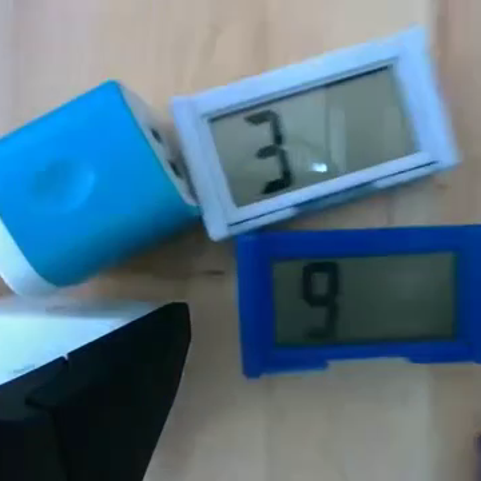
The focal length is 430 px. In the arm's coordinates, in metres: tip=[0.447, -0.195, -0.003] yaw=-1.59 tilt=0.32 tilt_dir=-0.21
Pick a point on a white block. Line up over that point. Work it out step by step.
White block: pixel (8, 350)
Where the gripper would land: (345, 320)
Offset right in the picture: about -0.072 m
Offset up in the picture: about -0.001 m
Picture right, in the arm's axes = (cos(yaw), sin(yaw)) = (cos(-1.59), sin(-1.59)) = (-0.019, -1.000)
Picture up, in the arm's axes = (-sin(yaw), cos(yaw)) = (1.000, -0.019)
Move = offset right * picture right + offset up * picture up = -0.072 * (-0.019, -1.000) + (-0.001) * (1.000, -0.019) = (0.000, 0.072) m
Target = tip + move = (0.447, -0.195) + (0.000, 0.072) = (0.447, -0.123) m
Distance to move = sqrt(0.000^2 + 0.072^2) = 0.072 m
Lined up before the move (within 0.02 m)? 0.072 >= 0.02, so no
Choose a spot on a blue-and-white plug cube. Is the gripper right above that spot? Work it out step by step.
Blue-and-white plug cube: pixel (62, 187)
Where the gripper would land: (345, 320)
Offset right in the picture: about -0.059 m
Offset up in the picture: about 0.032 m
Picture right, in the arm's axes = (cos(yaw), sin(yaw)) = (cos(-1.59), sin(-1.59)) = (-0.019, -1.000)
Picture up, in the arm's axes = (-sin(yaw), cos(yaw)) = (1.000, -0.019)
Move = offset right * picture right + offset up * picture up = -0.059 * (-0.019, -1.000) + 0.032 * (1.000, -0.019) = (0.033, 0.058) m
Target = tip + move = (0.447, -0.195) + (0.033, 0.058) = (0.480, -0.137) m
Distance to move = sqrt(0.033^2 + 0.058^2) = 0.067 m
Lined up (within 0.02 m)? 0.067 >= 0.02, so no
